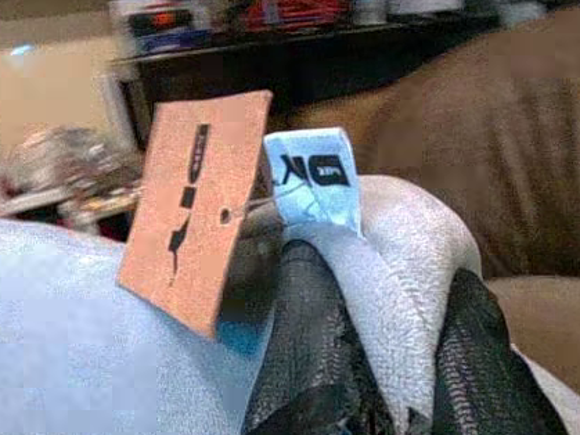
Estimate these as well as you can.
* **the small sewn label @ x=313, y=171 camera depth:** 3.7 inches.
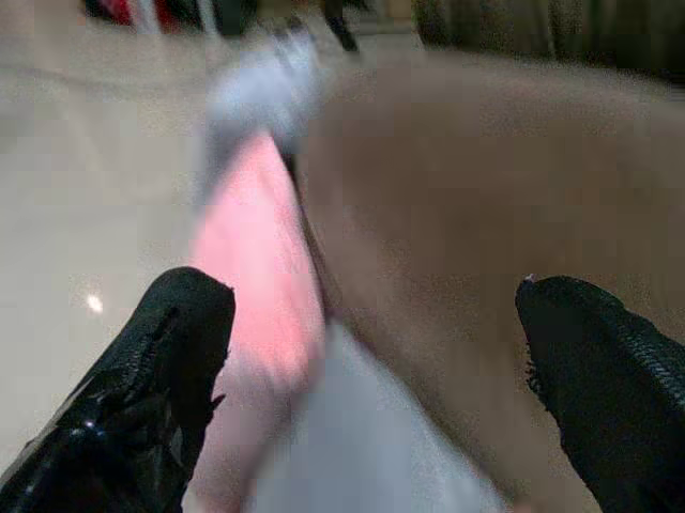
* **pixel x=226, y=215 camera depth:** 16.3 inches.
